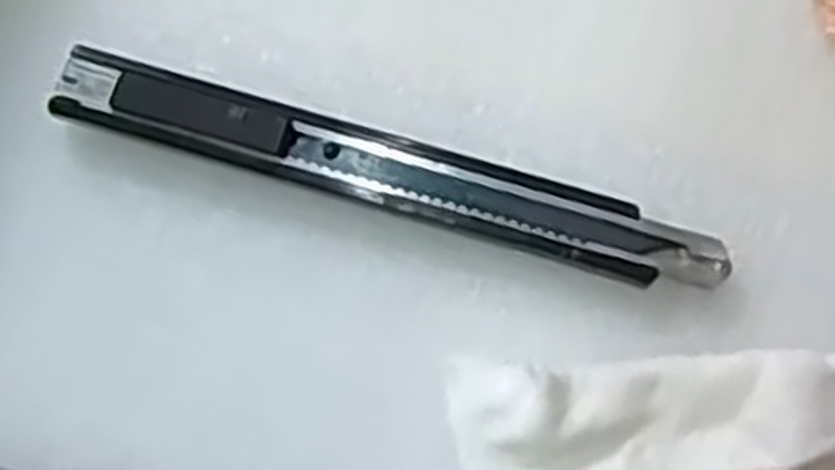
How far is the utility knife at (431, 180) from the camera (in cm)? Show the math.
Edge pixels: (60, 78), (732, 273)
Real span parallel to the image plane ≈ 13.9 cm
Span in pixels = sqrt((732 - 60)^2 + (273 - 78)^2) = 700 px
Focal length ≈ 1190 px
Distance from the camera = focal length * real span / span in pixels = 1190 * 13.9 / 700 = 23.6 cm
